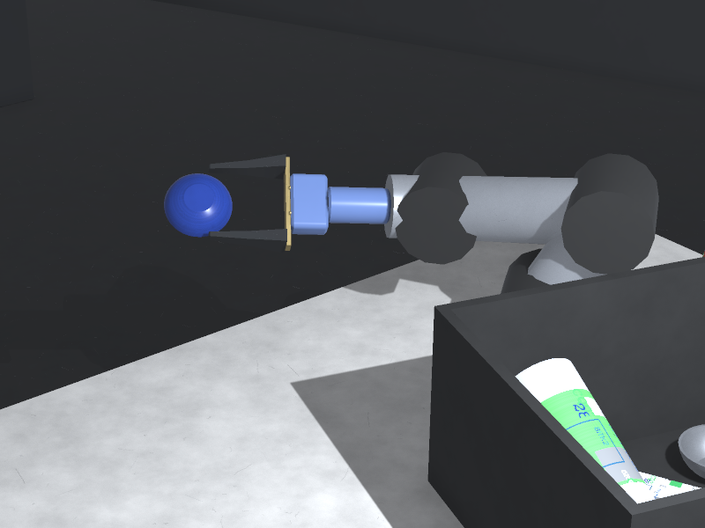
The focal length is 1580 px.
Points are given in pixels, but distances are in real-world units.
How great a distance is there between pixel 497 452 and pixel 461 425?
0.084 metres

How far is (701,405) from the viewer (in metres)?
1.845

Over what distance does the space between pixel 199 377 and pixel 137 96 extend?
111.51 inches

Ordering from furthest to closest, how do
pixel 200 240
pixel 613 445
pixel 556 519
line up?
1. pixel 200 240
2. pixel 613 445
3. pixel 556 519

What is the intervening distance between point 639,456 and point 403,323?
1.344 feet

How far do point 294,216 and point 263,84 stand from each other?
288.3 centimetres

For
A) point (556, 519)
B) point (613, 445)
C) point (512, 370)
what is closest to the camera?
point (556, 519)

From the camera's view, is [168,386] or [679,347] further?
[168,386]

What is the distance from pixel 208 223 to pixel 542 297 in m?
0.462

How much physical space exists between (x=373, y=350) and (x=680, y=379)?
404mm

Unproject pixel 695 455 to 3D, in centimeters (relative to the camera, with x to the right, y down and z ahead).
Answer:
(38.8, 21.7, 178.5)

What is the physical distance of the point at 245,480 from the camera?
175.0 centimetres

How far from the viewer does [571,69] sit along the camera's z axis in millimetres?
4911

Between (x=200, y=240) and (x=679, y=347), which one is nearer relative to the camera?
(x=679, y=347)

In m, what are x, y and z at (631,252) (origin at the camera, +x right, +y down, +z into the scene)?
(0.317, -0.014, 1.797)

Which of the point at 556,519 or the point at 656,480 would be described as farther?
the point at 656,480

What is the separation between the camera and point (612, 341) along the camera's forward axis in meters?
1.752

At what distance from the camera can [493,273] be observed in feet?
7.266

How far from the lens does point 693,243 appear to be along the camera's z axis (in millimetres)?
3805

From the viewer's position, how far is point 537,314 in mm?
1696

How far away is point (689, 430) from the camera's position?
5.858 feet

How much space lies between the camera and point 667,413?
6.004 feet

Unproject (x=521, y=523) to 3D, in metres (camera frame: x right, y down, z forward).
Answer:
(0.164, 0.253, 1.537)
